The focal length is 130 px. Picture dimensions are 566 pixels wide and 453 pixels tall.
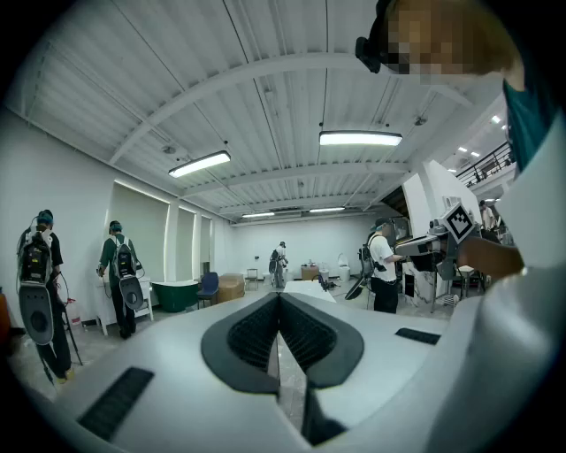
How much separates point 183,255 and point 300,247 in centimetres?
405.9

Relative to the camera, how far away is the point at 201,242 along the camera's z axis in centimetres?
417.0

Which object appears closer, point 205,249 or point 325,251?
point 205,249

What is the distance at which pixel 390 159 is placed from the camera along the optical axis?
2.268m

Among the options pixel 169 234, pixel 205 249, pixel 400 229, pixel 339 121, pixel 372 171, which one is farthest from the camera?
pixel 205 249

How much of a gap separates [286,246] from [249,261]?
1.669m

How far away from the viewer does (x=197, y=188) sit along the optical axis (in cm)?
296.3

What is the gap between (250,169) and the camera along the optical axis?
2643 millimetres

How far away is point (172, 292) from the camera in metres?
2.141

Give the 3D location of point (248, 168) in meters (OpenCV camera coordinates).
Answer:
(-0.677, -1.193, 2.604)

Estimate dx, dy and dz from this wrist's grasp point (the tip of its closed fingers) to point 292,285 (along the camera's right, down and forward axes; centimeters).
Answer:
(21.2, 118.3, 253.3)

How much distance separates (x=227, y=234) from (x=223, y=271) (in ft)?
5.046

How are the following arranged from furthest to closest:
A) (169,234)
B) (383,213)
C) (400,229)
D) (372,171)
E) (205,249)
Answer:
(383,213)
(205,249)
(400,229)
(169,234)
(372,171)

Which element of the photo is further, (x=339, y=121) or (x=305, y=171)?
(x=305, y=171)

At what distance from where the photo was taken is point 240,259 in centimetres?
541.9

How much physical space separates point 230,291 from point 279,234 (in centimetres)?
298.2

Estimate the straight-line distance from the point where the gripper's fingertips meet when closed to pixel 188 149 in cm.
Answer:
263.5

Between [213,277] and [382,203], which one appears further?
[382,203]

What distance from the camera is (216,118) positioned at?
1.346m

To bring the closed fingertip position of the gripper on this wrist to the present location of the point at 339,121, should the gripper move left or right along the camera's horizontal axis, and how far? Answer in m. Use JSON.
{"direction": "right", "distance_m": 0.797}

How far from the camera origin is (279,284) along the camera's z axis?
4.512 meters

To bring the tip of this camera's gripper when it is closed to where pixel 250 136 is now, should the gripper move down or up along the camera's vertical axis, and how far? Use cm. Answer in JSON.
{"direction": "up", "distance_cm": 140.1}

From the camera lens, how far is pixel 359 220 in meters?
5.122

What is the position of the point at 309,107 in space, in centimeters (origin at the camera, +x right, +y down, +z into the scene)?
(33.9, -146.8, 131.6)

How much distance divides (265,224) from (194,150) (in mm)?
3852

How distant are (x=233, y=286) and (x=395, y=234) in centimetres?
481.4

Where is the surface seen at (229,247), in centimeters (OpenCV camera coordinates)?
(-225.1, 91.9, 551.8)
